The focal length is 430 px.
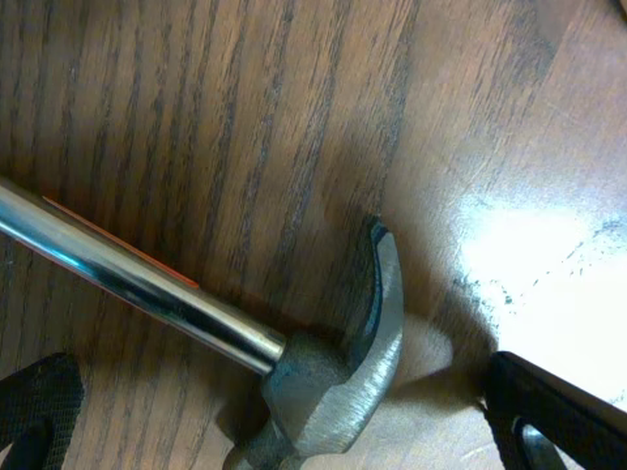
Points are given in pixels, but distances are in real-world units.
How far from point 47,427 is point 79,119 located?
62 mm

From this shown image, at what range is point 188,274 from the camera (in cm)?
9.0

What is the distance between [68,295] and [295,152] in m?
0.059

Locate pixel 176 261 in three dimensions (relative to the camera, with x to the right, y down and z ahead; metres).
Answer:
(-0.029, 0.006, 0.089)

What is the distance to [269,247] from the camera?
89 millimetres

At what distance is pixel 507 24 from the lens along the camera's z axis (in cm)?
8.1

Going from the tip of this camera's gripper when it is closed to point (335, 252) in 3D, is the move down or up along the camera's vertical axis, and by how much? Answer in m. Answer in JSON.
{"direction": "up", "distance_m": 0.031}

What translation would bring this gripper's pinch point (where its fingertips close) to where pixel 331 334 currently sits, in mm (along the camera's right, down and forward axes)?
(12, -12, 1)

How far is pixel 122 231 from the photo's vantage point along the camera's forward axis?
0.087m

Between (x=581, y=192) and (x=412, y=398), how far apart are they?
5.7cm

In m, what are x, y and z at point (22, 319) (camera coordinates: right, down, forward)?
(-0.066, 0.019, 0.091)

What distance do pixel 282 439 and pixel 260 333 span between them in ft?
0.079

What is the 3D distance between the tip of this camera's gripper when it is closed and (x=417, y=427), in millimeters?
36

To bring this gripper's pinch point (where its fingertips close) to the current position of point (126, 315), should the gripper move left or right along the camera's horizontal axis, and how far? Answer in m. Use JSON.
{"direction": "left", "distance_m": 0.034}

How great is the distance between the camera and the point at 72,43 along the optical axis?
0.252 feet

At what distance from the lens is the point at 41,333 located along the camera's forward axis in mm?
92

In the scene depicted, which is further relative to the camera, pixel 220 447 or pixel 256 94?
pixel 220 447

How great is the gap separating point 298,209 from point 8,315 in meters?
0.070

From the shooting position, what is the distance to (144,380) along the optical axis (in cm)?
9.6

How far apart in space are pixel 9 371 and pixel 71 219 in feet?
0.150

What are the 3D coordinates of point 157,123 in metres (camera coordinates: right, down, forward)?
(-0.031, -0.022, 0.081)

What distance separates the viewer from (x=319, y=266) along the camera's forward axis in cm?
9.1

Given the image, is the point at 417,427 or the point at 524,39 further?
the point at 417,427

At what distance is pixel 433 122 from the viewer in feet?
0.277

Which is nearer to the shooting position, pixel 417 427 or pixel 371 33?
pixel 371 33
